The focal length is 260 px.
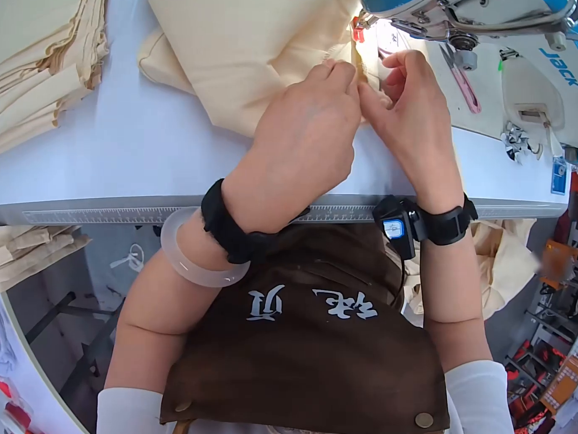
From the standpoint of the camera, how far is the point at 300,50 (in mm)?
206

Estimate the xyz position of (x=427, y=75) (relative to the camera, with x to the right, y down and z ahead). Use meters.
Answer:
(0.122, -0.124, 0.179)

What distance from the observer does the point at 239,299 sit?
0.916 feet

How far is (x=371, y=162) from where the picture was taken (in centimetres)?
26.0

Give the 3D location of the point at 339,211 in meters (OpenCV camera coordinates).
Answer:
(0.055, -0.005, 0.277)

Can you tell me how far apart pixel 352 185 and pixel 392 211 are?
58 mm

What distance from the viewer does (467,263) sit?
22.8cm

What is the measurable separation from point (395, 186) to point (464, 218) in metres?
0.091

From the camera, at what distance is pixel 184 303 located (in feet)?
0.658

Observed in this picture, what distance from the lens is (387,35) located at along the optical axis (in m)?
0.219

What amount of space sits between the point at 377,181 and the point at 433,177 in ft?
0.259

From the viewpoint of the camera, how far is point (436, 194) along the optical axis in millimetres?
195

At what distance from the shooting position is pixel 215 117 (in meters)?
0.181

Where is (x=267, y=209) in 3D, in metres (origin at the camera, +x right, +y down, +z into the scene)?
(-0.013, -0.005, 0.163)

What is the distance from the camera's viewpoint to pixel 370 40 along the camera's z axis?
0.223 meters

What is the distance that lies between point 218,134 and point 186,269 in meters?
0.115
